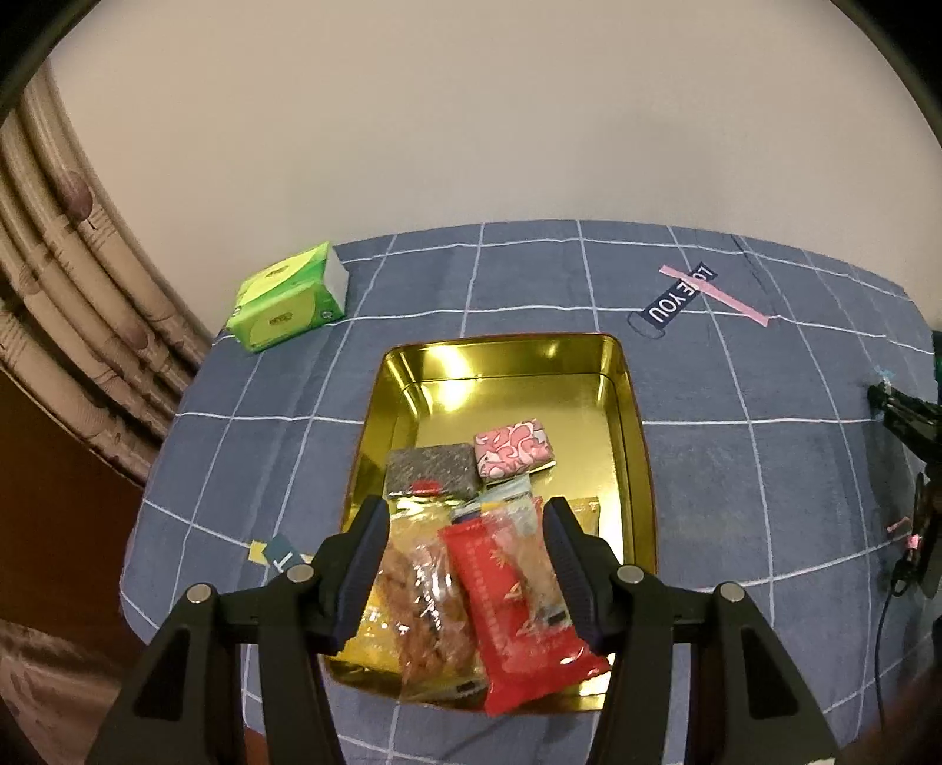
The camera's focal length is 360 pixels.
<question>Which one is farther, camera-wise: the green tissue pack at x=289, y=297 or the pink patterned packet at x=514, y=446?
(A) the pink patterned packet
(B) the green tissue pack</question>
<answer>(B) the green tissue pack</answer>
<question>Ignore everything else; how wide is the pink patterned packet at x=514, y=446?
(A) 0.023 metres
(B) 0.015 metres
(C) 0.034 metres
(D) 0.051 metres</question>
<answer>(C) 0.034 metres</answer>
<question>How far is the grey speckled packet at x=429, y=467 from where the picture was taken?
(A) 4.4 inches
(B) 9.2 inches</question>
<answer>(B) 9.2 inches</answer>
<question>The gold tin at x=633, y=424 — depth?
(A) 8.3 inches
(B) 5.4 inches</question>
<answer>(A) 8.3 inches</answer>
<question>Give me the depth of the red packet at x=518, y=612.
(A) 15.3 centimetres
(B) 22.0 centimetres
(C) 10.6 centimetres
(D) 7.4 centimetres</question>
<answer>(A) 15.3 centimetres</answer>
